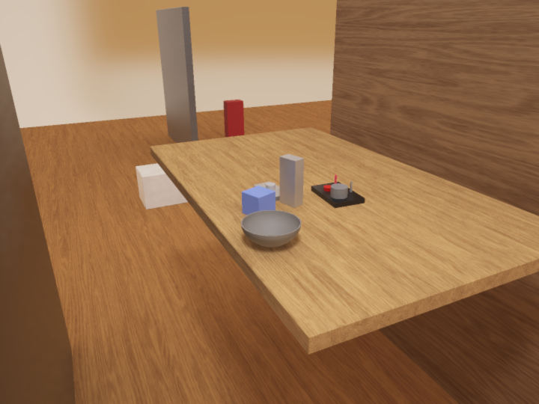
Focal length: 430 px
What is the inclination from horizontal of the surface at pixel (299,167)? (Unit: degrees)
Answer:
90
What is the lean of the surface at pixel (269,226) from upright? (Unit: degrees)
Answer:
48
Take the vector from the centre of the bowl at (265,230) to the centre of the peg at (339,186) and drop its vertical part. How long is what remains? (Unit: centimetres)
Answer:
23.5
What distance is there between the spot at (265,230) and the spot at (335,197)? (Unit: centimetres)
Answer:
20.4
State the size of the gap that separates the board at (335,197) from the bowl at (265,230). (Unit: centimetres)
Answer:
14.7
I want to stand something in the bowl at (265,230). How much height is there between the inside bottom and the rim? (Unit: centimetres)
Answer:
3.6
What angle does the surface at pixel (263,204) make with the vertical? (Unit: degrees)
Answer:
0
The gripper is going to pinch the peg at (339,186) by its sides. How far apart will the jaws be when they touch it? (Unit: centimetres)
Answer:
3.6
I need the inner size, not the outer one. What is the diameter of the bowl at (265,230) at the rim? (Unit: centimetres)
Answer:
10.0
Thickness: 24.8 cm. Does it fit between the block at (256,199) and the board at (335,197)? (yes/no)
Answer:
no
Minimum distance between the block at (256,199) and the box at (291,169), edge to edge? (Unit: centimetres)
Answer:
4.5
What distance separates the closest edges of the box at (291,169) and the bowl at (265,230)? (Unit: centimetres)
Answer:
10.4
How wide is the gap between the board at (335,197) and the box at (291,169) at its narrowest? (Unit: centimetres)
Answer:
5.3
